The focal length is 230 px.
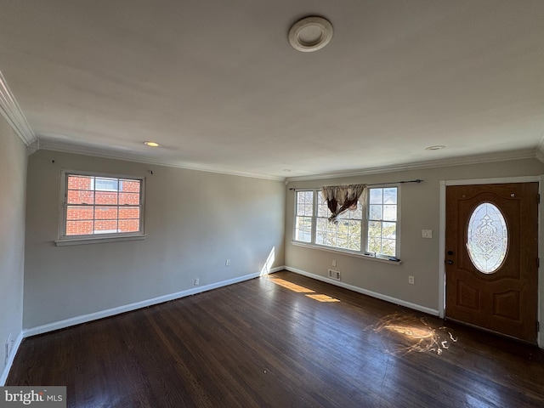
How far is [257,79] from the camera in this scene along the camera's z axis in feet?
4.36

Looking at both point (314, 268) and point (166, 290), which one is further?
point (314, 268)

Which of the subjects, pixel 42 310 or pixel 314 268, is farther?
pixel 314 268

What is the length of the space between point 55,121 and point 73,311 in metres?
2.52

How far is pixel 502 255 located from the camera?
2992 mm

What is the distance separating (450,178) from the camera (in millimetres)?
3416

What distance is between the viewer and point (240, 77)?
1.32m

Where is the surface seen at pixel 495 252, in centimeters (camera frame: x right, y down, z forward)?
(302, 65, 304)

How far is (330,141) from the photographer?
2553mm

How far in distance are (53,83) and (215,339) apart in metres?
2.90

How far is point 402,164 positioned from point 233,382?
3897mm

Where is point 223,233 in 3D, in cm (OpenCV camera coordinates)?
(-101, 61, 471)

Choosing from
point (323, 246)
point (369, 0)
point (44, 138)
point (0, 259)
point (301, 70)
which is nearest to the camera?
point (369, 0)

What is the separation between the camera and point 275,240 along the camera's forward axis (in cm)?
580

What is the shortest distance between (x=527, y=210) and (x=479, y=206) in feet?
1.47

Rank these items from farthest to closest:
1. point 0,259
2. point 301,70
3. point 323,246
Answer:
point 323,246
point 0,259
point 301,70

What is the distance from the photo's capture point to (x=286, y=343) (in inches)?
109

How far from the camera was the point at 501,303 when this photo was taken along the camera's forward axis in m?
3.00

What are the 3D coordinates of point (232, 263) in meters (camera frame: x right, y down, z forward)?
(-0.86, 1.30, 4.88)

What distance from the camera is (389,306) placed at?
3846 mm

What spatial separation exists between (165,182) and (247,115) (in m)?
2.64

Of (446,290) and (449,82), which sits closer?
(449,82)

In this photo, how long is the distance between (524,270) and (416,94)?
307 centimetres
